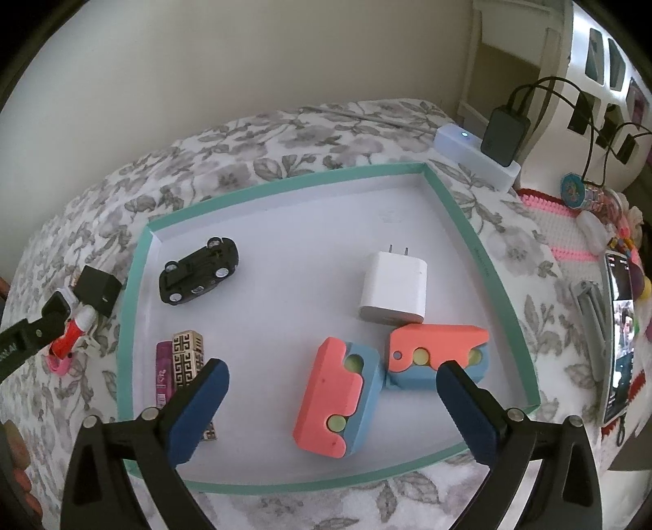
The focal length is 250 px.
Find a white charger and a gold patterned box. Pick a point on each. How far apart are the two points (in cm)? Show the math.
White charger: at (393, 288), depth ≈ 15.2 cm
Gold patterned box: at (188, 359), depth ≈ 14.9 cm
Gap in the image plane ≈ 14.7 cm
Depth gap = 15.2 - 14.9 = 0.3 cm
Total distance = sqrt(gap in the image plane^2 + depth gap^2) = sqrt(14.7^2 + 0.3^2) = 14.7 cm
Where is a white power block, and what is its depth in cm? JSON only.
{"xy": [473, 155], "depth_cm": 23.3}
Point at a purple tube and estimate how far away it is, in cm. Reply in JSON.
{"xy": [163, 371], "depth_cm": 14.9}
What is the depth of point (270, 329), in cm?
17.3
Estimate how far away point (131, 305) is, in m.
0.165
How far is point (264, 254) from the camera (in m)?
0.203
